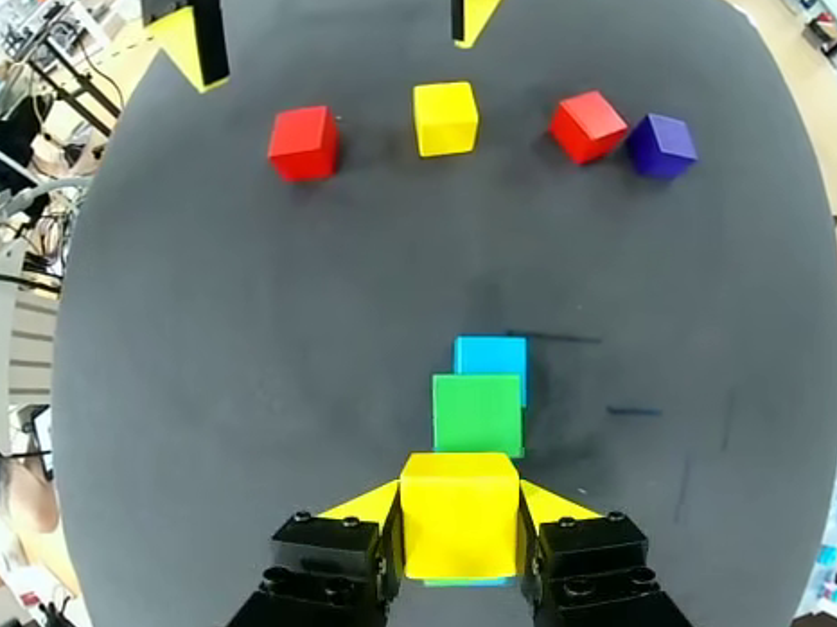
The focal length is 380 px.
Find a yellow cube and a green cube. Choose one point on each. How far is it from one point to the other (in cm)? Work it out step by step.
Yellow cube: at (444, 105), depth ≈ 16.6 cm
Green cube: at (475, 406), depth ≈ 12.8 cm
Difference across the image ≈ 14.6 cm
Depth difference = 16.6 - 12.8 = 3.8 cm
Total distance = √(difference across the image² + depth difference²) = √(14.6² + 3.8²) = 15.1 cm
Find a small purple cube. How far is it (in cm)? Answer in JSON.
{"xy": [660, 146], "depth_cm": 17.8}
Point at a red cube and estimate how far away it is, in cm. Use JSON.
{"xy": [304, 137], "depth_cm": 15.8}
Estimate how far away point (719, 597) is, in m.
0.193
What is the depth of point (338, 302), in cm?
18.3
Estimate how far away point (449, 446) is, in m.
0.127
